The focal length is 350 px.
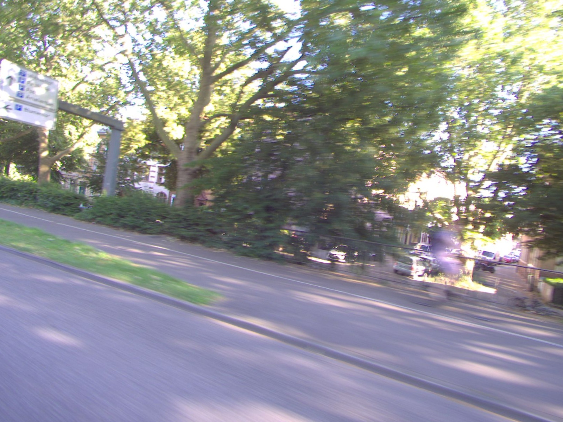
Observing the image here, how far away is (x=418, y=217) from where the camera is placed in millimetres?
9689

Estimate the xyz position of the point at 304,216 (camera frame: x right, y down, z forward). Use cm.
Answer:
(70, 16, 1037)

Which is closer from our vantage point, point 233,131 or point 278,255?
point 278,255

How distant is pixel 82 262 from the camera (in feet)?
24.5

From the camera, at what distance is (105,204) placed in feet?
51.4

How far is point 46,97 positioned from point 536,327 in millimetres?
17080

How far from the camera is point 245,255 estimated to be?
1107 cm

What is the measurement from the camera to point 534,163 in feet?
62.9

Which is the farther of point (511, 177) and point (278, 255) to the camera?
point (511, 177)

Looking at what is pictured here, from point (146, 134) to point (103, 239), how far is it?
20.0m

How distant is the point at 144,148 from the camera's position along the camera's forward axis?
28526 mm

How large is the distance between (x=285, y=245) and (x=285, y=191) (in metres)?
1.76

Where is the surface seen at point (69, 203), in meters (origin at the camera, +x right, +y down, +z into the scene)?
(-10.66, -0.33, 18.08)

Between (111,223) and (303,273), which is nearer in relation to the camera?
(303,273)

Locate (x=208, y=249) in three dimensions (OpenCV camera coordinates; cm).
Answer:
(-242, 124, 1161)

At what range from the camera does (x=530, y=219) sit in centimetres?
1419

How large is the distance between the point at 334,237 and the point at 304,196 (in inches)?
67.1

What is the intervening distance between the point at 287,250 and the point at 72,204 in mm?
13487

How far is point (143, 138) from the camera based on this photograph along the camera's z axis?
26.2m

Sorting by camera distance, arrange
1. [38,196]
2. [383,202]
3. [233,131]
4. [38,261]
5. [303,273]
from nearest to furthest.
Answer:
[38,261] → [303,273] → [383,202] → [233,131] → [38,196]

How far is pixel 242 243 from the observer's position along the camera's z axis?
37.3ft

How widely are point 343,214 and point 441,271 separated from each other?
3.59m

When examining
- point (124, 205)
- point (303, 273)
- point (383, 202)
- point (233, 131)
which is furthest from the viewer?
point (124, 205)
